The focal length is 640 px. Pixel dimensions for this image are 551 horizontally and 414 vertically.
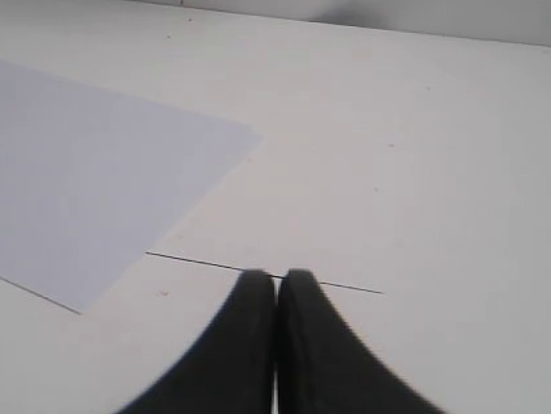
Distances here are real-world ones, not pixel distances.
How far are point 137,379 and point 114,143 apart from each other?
0.710ft

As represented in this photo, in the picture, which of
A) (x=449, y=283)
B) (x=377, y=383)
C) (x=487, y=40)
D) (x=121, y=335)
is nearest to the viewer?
(x=377, y=383)

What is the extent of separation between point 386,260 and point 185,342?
0.130 metres

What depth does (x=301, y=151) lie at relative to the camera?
0.482 metres

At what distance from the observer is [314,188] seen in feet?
1.459

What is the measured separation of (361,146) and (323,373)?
419mm

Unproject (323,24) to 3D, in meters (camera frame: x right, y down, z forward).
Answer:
(0.052, -0.196, 0.687)

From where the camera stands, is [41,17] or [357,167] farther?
[41,17]

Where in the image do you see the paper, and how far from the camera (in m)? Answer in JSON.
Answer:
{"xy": [33, 171], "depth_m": 0.449}

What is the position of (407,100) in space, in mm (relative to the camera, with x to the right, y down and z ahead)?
(113, -91, 553)

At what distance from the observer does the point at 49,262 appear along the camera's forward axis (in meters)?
0.377

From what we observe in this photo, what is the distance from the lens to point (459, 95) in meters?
0.566

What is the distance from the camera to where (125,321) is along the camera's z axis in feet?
1.127

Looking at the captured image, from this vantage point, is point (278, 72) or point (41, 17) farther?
point (41, 17)

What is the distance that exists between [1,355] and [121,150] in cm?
19.0

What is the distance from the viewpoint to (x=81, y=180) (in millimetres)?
441

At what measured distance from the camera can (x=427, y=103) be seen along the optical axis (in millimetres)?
550

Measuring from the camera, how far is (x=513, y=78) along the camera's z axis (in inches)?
23.48
